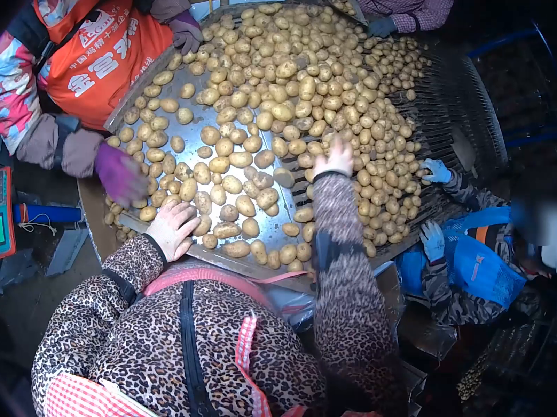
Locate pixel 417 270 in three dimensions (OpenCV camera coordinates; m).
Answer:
(0.603, 0.266, 0.758)

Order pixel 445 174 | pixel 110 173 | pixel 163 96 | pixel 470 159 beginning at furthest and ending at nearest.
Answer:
1. pixel 470 159
2. pixel 445 174
3. pixel 163 96
4. pixel 110 173

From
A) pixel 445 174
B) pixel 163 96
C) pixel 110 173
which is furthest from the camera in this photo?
pixel 445 174

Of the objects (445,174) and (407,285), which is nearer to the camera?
(445,174)

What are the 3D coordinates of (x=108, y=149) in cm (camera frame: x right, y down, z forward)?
(-35.1, -12.3, 32.7)

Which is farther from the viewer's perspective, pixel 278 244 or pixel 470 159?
pixel 470 159

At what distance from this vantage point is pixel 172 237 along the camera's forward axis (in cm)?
40.7

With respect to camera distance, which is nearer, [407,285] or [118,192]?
[118,192]

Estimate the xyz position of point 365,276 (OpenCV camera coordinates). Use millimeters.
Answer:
(141, 110, 316)

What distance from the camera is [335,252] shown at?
1.166ft

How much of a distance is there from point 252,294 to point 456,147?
3.559 feet

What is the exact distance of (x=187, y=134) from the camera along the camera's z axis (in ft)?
1.651

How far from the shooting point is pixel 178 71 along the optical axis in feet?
1.608

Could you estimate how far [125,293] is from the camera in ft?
0.960

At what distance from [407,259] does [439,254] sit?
20.5cm

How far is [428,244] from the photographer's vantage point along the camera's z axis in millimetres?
561

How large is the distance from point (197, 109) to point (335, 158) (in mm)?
384

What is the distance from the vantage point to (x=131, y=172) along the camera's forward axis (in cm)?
36.5

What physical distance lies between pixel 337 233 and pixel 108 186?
1.571 feet

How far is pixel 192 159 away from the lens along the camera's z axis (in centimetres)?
50.9

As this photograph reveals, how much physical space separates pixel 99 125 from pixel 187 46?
0.333 meters

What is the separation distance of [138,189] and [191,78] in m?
0.357

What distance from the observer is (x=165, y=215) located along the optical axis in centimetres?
41.8
